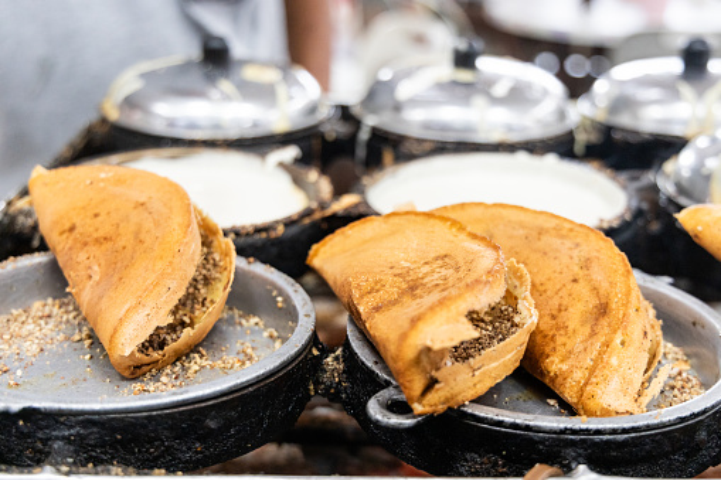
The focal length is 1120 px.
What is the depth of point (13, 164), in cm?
117.1
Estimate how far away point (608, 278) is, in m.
0.63
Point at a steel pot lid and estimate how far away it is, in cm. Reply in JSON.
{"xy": [214, 98], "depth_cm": 99.6}
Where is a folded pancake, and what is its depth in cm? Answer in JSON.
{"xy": [429, 303], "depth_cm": 57.0}
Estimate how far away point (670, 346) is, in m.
0.68
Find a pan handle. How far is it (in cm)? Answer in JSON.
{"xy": [387, 411], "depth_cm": 57.0}
